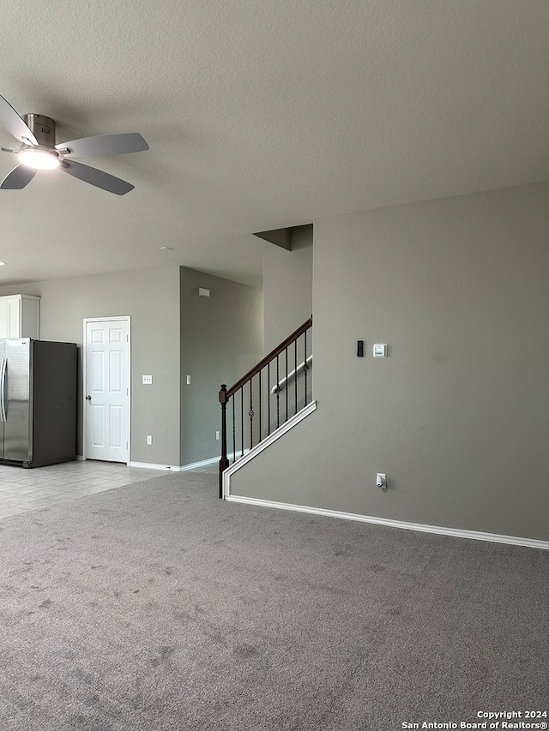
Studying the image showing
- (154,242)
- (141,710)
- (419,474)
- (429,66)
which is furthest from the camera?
(154,242)

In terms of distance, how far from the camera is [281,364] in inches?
219

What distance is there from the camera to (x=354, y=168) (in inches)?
136

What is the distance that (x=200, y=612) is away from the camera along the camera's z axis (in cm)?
267

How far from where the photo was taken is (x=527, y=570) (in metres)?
3.24

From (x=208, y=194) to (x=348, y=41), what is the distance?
2.02 m

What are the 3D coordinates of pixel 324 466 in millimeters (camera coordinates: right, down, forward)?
(441, 890, 4477)

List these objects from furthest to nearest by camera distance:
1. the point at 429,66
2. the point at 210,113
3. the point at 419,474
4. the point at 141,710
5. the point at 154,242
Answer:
the point at 154,242, the point at 419,474, the point at 210,113, the point at 429,66, the point at 141,710

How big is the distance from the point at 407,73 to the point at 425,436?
8.68 ft

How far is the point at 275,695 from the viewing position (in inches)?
77.9

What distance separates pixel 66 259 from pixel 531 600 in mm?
5791

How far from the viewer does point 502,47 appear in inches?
85.4

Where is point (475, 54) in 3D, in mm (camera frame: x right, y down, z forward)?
(876, -1356, 2219)

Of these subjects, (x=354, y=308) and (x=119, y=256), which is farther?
(x=119, y=256)

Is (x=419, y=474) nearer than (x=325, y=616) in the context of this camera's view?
No

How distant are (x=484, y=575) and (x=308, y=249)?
3691 millimetres

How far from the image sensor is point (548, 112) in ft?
8.86

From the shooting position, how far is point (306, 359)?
5121 millimetres

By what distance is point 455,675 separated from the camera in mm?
2104

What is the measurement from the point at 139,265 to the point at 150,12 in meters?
4.77

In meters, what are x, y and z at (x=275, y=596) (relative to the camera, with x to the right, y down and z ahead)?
(0.01, 1.30, 2.86)

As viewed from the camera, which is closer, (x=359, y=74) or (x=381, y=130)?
(x=359, y=74)

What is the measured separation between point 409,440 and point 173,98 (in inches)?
117
